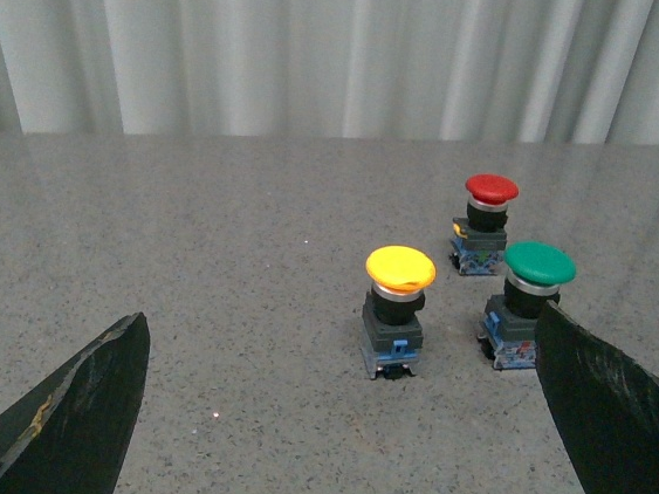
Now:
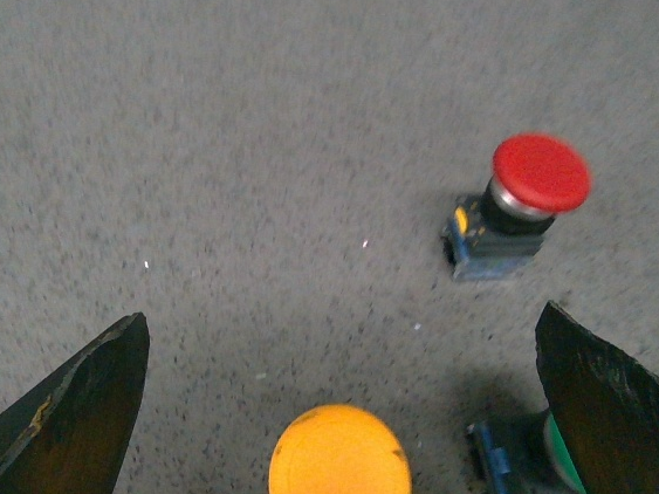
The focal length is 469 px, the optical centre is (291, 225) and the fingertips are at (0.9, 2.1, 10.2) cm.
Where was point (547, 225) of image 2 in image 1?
[505, 217]
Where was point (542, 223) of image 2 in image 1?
[501, 214]
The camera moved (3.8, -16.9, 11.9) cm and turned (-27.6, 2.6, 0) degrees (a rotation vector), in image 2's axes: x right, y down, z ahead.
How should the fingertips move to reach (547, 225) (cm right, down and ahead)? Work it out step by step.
Same point in image 1: (505, 217)
Lens distortion: small
Corrected for the turn = (505, 217) rotated by (27.6, -2.6, 0) degrees = (507, -28)
Shift in y = -28 - 225 = -253 px
Pixels from centre = -28 - 225 = -253 px
Depth = (focal length * move down - pixels from centre * move ahead) / shift = (469 * (-16.9) - (-253) * 11.9) / (-253) = (-7926.1 - (-3010.7)) / (-253) = -4915.4 / (-253) = 19.4 cm
Right of the camera = (x - centre x) * depth / focal length = (547 - 291) * 19.4 / 469 = 10.6 cm
Down from the camera = (y - centre y) * depth / focal length = (225 - 225) * 19.4 / 469 = 0.0 cm
Offset = (right, down, depth) - fingertips = (10.6, 0.0, 19.4) - (0.9, 2.1, 10.2) = (9.7, -2.1, 9.2) cm
Would closing now pinch that exact spot? no
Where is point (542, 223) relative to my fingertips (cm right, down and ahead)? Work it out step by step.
Same point in image 1: (501, 214)
Lens distortion: small
Corrected for the turn = (501, 214) rotated by (27.6, -2.6, 0) degrees = (503, -31)
Shift in y = -31 - 223 = -254 px
Pixels from centre = -31 - 225 = -256 px
Depth = (focal length * move down - pixels from centre * move ahead) / shift = (469 * (-16.9) - (-256) * 11.9) / (-254) = (-7926.1 - (-3046.4)) / (-254) = -4879.7 / (-254) = 19.2 cm
Right of the camera = (x - centre x) * depth / focal length = (542 - 291) * 19.2 / 469 = 10.3 cm
Down from the camera = (y - centre y) * depth / focal length = (223 - 225) * 19.2 / 469 = -0.1 cm
Offset = (right, down, depth) - fingertips = (10.3, -0.1, 19.2) - (0.9, 2.1, 10.2) = (9.4, -2.2, 9.0) cm
Would closing now pinch that exact spot? no
